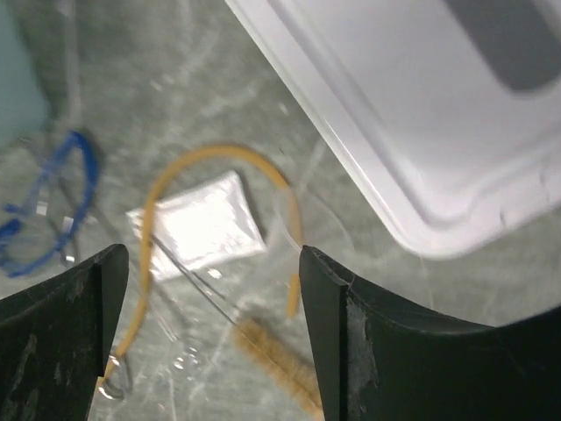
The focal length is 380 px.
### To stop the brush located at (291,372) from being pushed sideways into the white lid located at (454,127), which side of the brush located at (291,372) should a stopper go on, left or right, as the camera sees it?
right

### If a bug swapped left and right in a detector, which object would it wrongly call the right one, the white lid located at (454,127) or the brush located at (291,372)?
the brush

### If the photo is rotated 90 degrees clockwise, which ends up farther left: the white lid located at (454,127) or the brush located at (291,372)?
the brush

